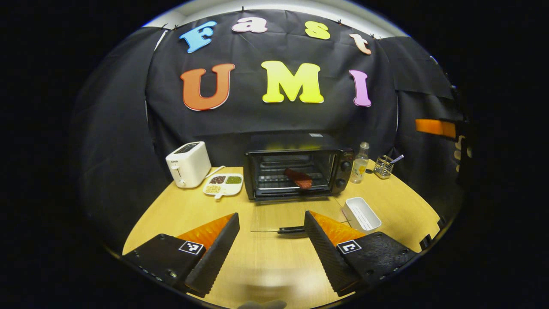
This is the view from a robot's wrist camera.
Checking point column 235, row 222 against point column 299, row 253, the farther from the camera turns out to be point column 299, row 253.
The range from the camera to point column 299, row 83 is 64 cm.
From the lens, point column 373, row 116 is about 71 cm away.
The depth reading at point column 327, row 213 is 36 cm.
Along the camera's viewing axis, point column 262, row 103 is 65 cm out.
